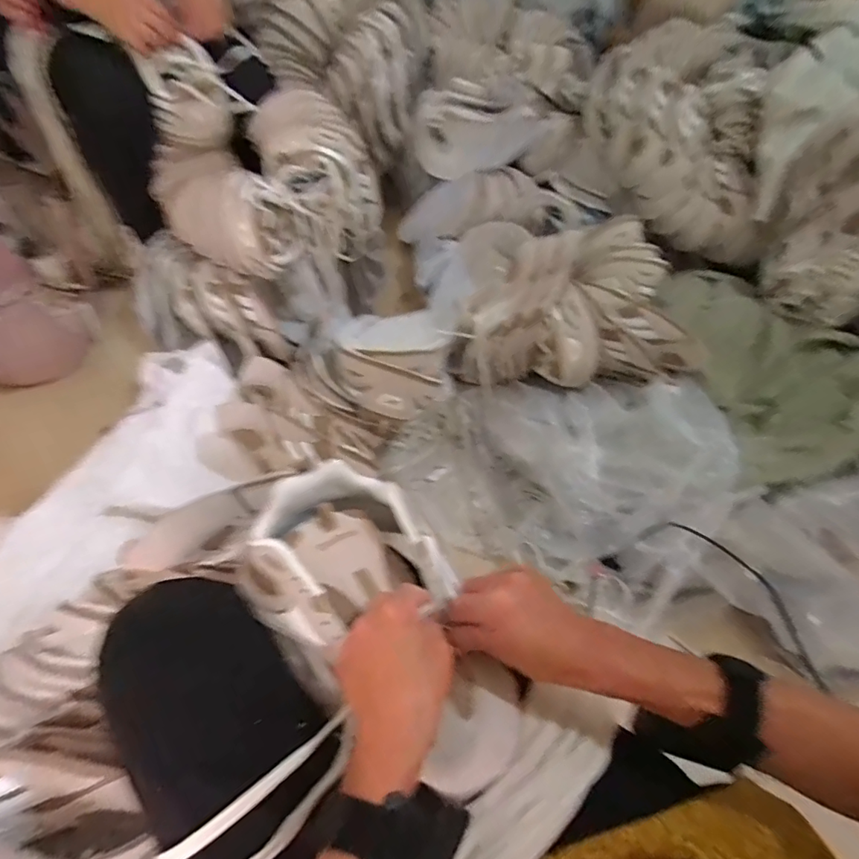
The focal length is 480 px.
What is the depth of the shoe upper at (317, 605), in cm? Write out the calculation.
Edges: (283, 478), (487, 788)
Actual size ≈ 28.0 cm
Apparent size = √((487 − 283)² + (788 − 478)²) = 371 px
Depth = focal length × actual size ÷ apparent size = 480 × 28.0 ÷ 371 = 36.2 cm
